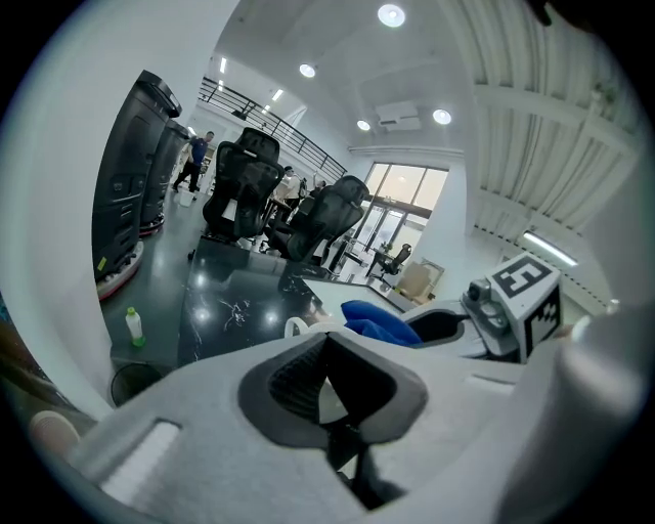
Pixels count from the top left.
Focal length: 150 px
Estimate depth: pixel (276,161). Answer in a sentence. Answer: From the lens, pixel (276,161) is about 0.944 metres away.
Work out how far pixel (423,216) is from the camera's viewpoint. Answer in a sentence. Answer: Pixel (423,216) is at a depth of 4.791 metres.
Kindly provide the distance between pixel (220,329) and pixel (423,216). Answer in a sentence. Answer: The distance from pixel (220,329) to pixel (423,216) is 6.009 metres.
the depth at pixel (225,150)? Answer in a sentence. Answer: From where the picture was taken, pixel (225,150) is about 0.793 metres away.
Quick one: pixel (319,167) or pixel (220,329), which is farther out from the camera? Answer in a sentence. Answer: In this photo, of pixel (220,329) and pixel (319,167), the more distant one is pixel (319,167).
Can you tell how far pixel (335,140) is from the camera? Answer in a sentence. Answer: In camera coordinates, pixel (335,140) has a depth of 5.570 metres.
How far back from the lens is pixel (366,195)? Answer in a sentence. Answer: The distance from the camera to pixel (366,195) is 1.138 metres.
